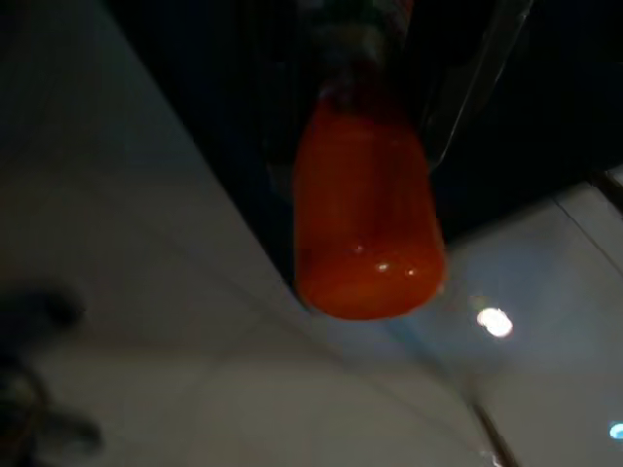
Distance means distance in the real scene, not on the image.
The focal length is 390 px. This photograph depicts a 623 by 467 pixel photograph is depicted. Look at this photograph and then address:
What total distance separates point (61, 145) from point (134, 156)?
16.2 centimetres

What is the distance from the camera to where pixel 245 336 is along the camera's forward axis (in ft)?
3.023

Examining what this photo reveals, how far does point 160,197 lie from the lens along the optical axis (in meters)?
0.821

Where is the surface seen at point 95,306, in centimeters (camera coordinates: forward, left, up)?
(88.6, 49.4, -15.4)

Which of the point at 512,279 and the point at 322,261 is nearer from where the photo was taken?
the point at 322,261

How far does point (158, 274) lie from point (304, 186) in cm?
86.8

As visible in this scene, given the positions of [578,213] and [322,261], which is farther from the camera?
[578,213]

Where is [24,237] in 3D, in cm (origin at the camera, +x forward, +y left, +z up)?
(84.2, 62.5, 0.5)

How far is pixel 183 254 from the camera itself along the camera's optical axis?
847 mm

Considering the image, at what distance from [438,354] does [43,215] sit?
967 mm

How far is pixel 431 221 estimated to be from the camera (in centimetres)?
6.5

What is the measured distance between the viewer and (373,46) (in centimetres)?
8.0

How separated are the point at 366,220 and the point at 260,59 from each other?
2.9 cm

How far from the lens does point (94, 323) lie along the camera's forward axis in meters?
0.902

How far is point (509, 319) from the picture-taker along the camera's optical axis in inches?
36.26

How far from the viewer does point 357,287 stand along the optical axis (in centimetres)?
6.1

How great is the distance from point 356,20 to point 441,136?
3.4 centimetres

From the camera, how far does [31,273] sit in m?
0.860

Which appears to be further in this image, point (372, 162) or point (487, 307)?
point (487, 307)

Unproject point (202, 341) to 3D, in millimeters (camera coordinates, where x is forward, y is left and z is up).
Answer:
(925, 257, -241)

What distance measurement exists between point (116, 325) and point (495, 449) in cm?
94.1
